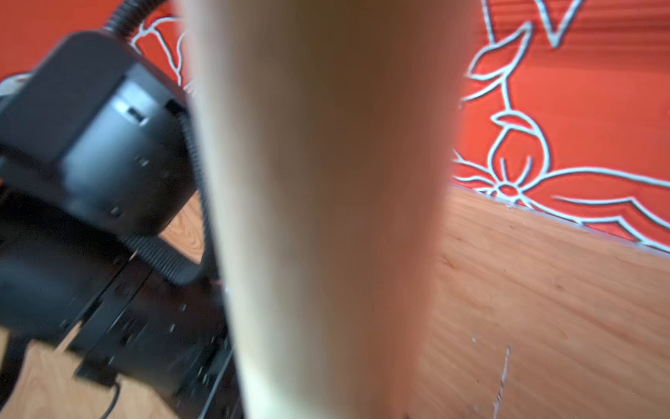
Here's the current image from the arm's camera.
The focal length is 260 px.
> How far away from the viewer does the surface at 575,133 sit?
About 31.8 cm from the camera.
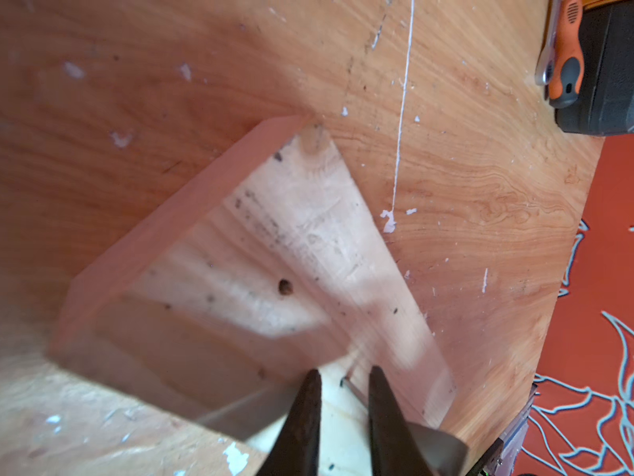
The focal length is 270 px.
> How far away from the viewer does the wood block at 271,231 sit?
About 7.6 cm from the camera.
